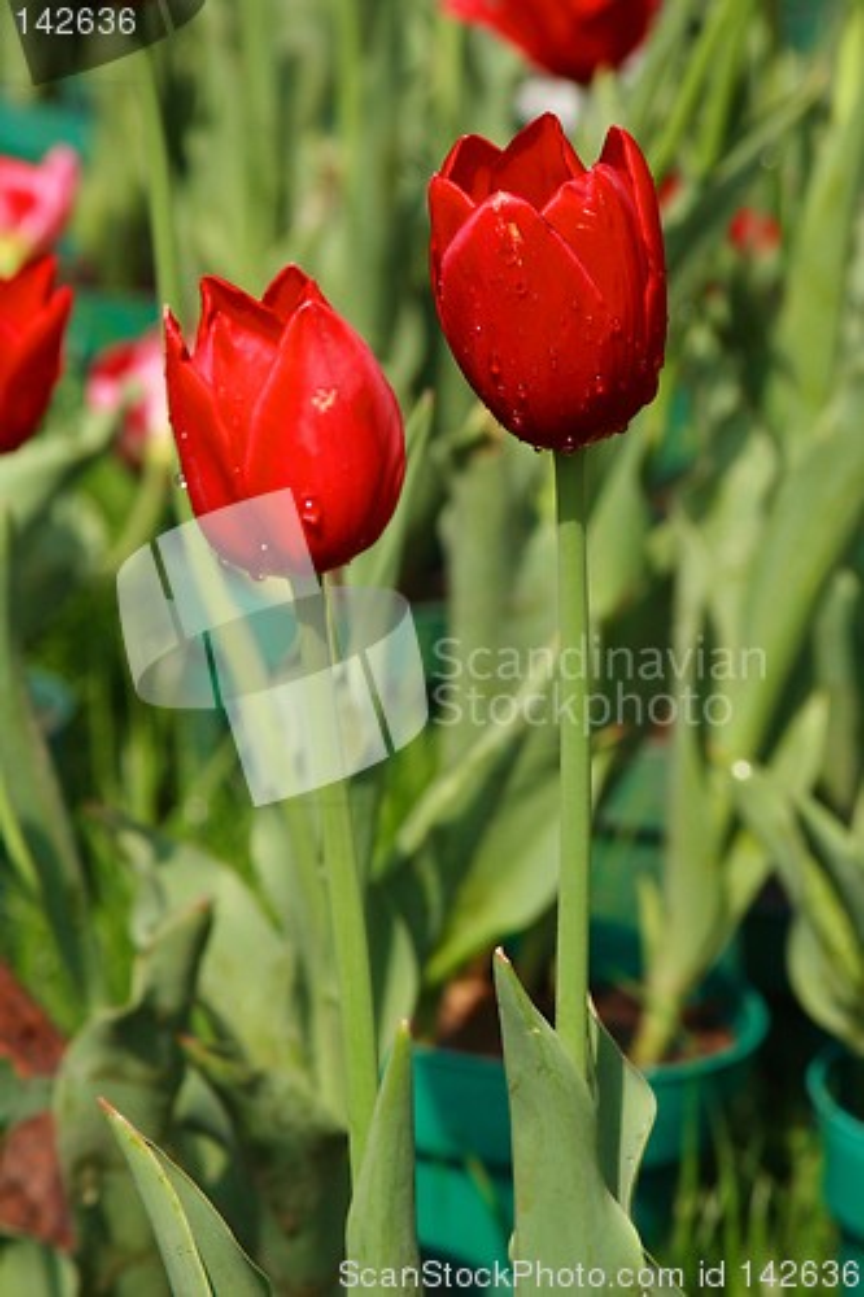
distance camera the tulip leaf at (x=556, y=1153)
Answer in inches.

32.1

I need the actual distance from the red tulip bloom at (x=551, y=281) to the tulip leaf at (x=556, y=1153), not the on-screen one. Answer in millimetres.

201

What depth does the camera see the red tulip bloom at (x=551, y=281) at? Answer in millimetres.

759

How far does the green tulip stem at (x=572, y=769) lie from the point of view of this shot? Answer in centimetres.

80.0

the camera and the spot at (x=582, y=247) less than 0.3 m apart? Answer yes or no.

no

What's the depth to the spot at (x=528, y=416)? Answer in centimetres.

76.8

